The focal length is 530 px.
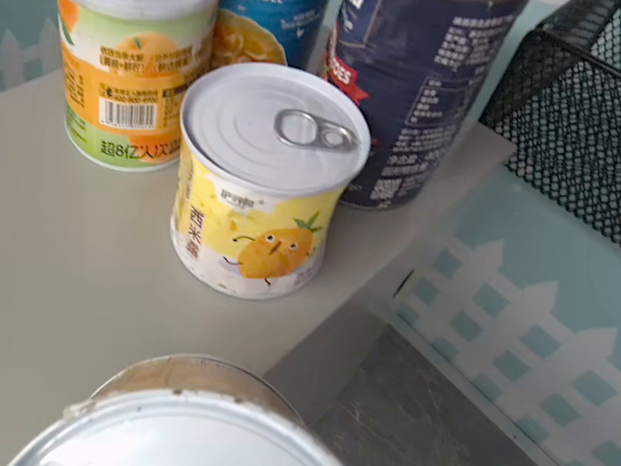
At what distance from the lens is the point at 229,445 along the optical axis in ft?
0.27

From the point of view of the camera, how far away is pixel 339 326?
0.908 feet

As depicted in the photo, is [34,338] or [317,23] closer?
[34,338]

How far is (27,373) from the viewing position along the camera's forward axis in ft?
0.59

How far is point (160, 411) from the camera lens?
80 millimetres

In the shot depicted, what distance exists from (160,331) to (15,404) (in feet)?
0.21

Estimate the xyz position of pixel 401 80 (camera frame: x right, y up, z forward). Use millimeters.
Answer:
(34, 58, 238)

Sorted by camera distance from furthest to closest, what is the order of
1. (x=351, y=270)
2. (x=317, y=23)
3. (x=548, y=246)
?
(x=548, y=246), (x=317, y=23), (x=351, y=270)

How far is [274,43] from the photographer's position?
285mm

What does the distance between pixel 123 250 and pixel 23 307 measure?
51mm

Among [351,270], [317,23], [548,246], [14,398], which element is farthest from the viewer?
[548,246]

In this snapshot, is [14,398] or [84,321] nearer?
[14,398]

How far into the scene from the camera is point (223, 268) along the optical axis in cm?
22.1

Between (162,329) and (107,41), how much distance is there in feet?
0.38

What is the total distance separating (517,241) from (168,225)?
0.45m

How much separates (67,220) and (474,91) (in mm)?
188

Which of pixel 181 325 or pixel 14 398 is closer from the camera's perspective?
pixel 14 398

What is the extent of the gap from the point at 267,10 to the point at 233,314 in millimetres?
144

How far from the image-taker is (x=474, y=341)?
0.69 metres

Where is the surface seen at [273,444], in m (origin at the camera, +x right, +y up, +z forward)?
(-0.006, -0.031, 0.083)

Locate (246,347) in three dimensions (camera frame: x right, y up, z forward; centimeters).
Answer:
(-2.8, -4.5, 21.9)

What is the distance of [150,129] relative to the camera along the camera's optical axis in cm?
24.7

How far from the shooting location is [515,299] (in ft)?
2.09
